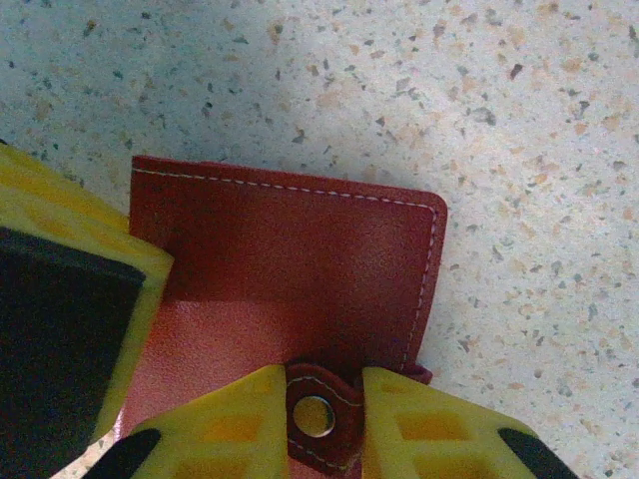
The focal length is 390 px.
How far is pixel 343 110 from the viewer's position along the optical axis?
9.5 centimetres

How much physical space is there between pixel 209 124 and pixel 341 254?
48 mm

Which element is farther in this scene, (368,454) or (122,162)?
(122,162)

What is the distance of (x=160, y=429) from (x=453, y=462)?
47mm

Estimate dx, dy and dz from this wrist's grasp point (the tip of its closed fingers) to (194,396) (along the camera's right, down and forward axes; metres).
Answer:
(-0.033, 0.003, 0.003)

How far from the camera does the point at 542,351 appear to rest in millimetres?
101

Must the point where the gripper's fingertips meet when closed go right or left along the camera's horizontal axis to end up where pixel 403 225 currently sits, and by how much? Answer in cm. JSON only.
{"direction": "right", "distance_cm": 1.7}

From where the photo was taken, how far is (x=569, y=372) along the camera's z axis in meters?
0.102

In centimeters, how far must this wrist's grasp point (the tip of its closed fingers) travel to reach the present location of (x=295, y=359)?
1.1

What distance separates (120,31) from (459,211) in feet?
0.313

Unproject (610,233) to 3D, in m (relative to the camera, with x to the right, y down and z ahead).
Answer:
(0.071, -0.003, 0.095)

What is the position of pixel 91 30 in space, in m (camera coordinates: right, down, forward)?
(-0.057, -0.053, 0.096)

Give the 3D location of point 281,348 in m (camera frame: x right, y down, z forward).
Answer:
(-0.009, 0.025, 0.091)

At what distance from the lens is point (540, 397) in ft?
0.340

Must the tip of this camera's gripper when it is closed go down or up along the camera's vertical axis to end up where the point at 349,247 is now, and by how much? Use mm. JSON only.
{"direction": "up", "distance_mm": 34}

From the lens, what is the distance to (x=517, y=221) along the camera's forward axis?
9.6 centimetres

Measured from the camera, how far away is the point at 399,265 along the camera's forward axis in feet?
0.288

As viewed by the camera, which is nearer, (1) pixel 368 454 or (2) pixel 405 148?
(1) pixel 368 454

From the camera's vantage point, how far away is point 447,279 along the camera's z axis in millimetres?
100

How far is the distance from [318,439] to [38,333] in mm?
59

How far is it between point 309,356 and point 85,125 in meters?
0.082

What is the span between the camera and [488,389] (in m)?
0.104

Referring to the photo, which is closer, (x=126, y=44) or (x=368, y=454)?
(x=368, y=454)

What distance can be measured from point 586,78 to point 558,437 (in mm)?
92

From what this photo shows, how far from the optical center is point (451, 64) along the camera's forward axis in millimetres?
91
